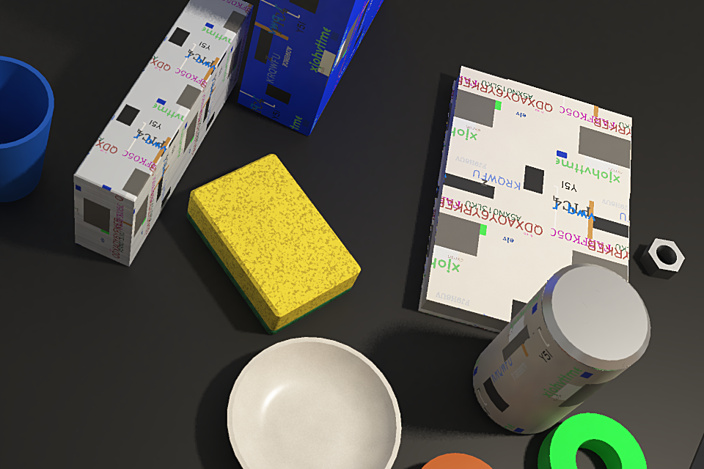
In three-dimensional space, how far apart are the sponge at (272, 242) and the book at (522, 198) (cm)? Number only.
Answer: 19.6
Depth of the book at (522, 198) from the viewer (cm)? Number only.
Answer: 69.3
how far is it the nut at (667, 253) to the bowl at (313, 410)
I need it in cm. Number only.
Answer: 30.4
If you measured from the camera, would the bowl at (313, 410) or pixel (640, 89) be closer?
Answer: bowl at (313, 410)
